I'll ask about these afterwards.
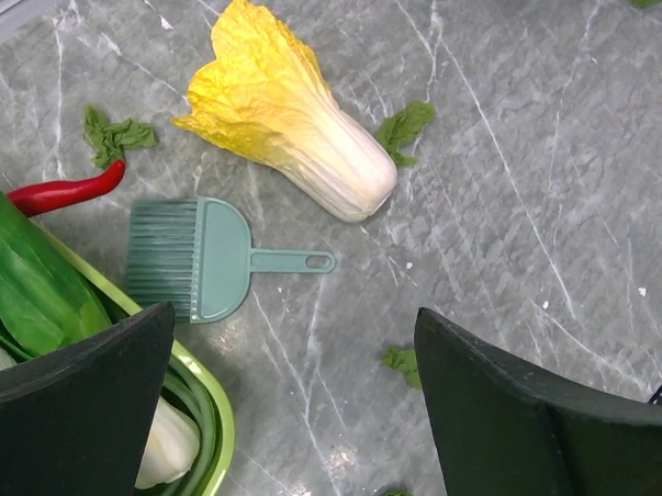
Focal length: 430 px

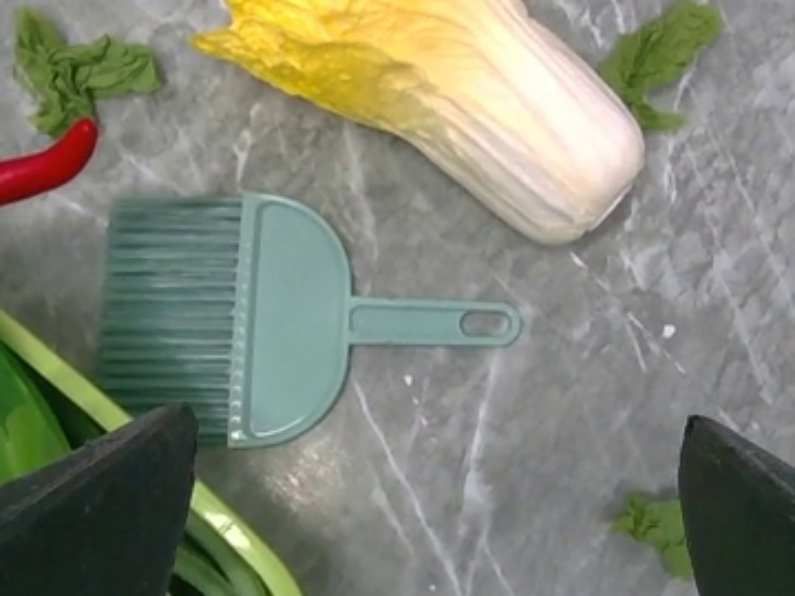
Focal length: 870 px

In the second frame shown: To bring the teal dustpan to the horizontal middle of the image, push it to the right.
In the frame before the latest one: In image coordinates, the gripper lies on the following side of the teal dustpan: right.
